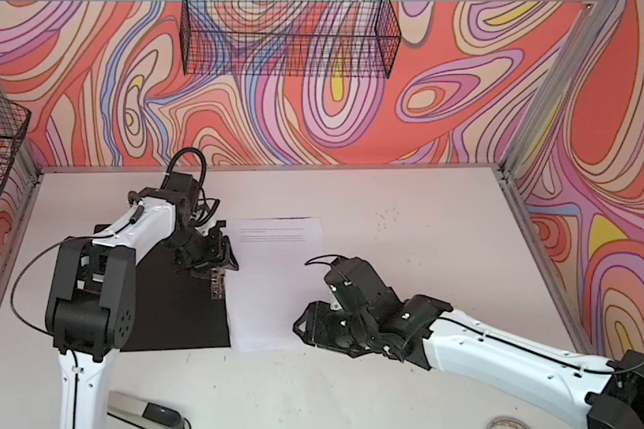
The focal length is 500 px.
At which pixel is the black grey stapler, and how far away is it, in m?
(164, 422), 0.799 m
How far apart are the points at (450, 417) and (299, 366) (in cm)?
26.7
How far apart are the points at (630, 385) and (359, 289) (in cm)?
29.0
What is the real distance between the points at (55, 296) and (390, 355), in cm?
41.8
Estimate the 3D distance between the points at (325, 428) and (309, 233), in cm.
41.2
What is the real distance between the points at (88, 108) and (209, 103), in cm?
27.9
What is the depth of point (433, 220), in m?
1.138
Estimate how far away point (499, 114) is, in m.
1.183
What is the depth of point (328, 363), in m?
0.921
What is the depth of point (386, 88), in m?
1.122
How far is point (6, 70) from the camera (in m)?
1.050
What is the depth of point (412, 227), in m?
1.127
